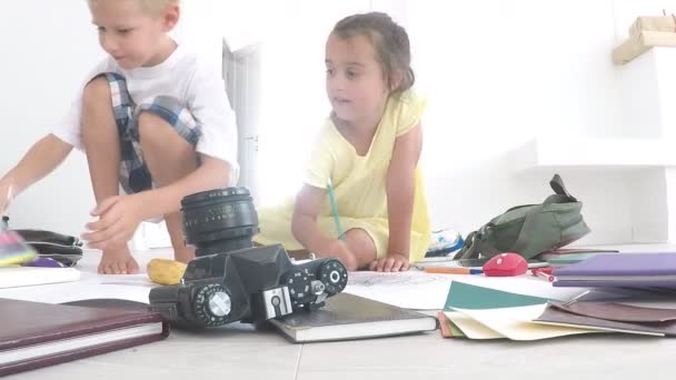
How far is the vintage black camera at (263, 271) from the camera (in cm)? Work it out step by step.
Endpoints: (152, 288), (344, 288)
True size ≈ 12.7 cm
Size in pixels = 344 − 152 = 192 px
Focal length ≈ 670 px
Distance from the camera = focal length × true size ÷ size in pixels = 670 × 12.7 ÷ 192 = 44.3 cm
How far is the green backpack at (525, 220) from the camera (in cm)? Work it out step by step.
Endpoints: (453, 258), (563, 182)
True size ≈ 26.4 cm
Size in pixels = √((563 − 453)² + (258 − 182)²) = 134 px
Distance from the camera = focal length × true size ÷ size in pixels = 670 × 26.4 ÷ 134 = 132.0 cm
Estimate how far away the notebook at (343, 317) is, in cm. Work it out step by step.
Endpoints: (277, 329), (432, 315)
True size ≈ 10.3 cm
Size in pixels = √((432 − 277)² + (329 − 315)²) = 156 px
Distance from the camera = focal length × true size ÷ size in pixels = 670 × 10.3 ÷ 156 = 44.2 cm
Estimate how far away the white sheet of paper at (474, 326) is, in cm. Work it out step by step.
Endpoints: (443, 312), (506, 337)
True size ≈ 4.5 cm
Size in pixels = √((506 − 443)² + (337 − 312)²) = 68 px
Distance from the camera = focal length × true size ÷ size in pixels = 670 × 4.5 ÷ 68 = 44.3 cm
